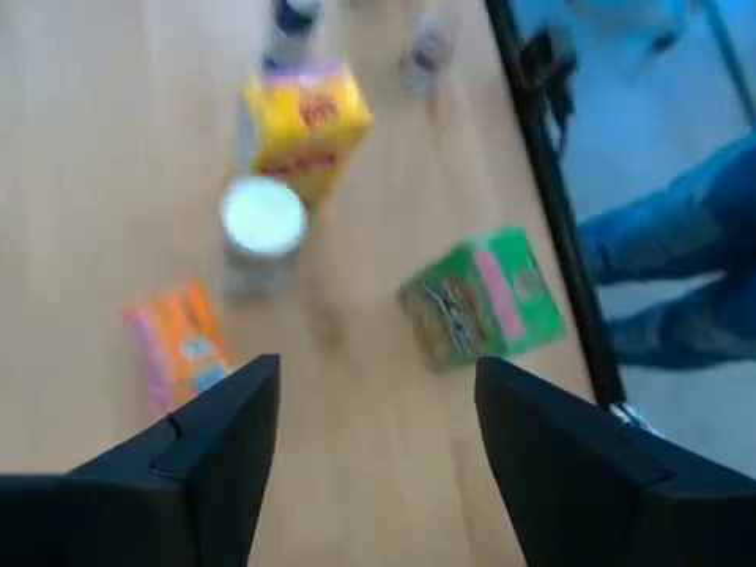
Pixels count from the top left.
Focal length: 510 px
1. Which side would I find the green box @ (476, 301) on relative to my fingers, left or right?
right
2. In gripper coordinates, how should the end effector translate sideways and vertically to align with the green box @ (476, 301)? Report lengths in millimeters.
right by 77 millimeters and down by 55 millimeters
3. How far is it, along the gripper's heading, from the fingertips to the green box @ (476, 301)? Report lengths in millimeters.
187 millimeters
